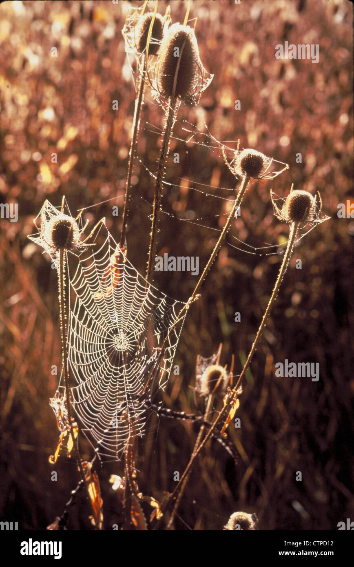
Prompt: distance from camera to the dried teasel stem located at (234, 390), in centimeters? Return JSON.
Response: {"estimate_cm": 55}

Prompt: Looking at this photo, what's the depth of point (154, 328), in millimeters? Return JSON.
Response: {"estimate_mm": 664}

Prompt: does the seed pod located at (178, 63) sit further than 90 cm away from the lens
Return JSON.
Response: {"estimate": false}

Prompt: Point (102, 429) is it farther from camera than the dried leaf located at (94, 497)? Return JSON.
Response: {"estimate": true}

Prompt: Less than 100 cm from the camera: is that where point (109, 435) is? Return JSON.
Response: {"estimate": true}

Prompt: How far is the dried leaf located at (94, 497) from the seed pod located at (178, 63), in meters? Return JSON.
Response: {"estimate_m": 0.40}

